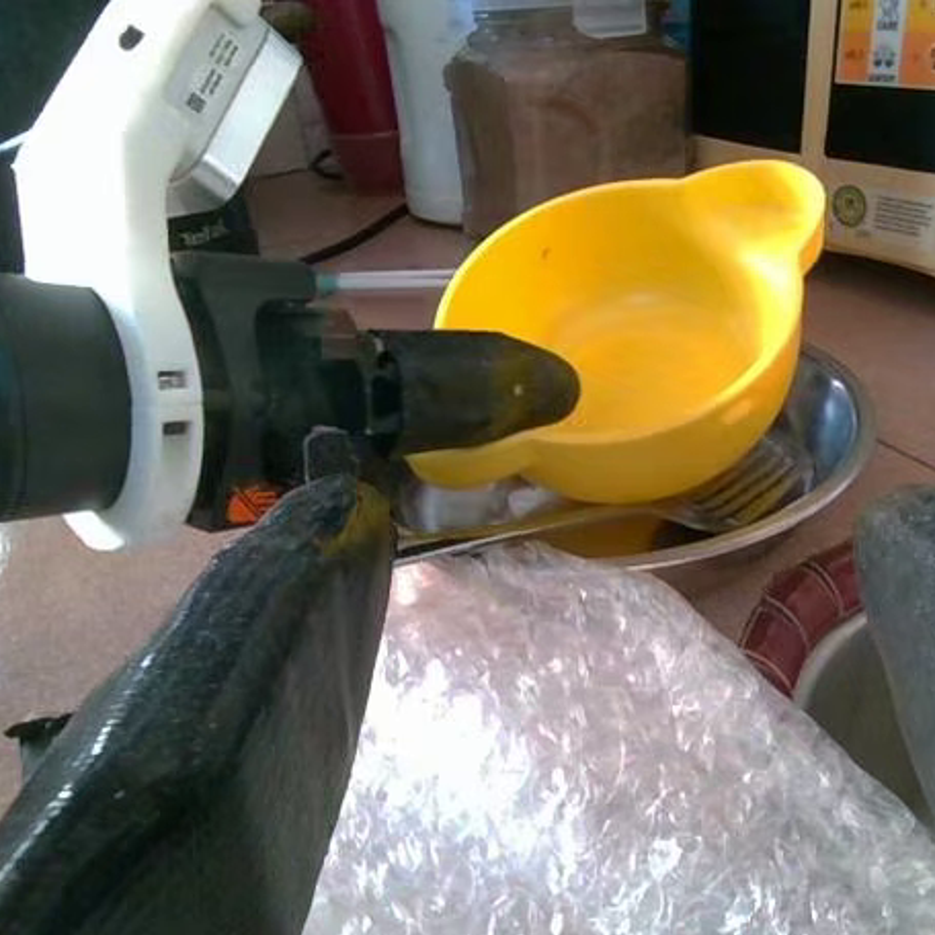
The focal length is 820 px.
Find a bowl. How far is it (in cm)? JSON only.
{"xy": [628, 327], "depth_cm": 28.1}
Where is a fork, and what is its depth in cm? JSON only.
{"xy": [743, 486], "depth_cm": 24.4}
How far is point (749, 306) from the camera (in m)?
0.261
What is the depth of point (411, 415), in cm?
19.0
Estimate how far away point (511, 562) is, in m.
0.175
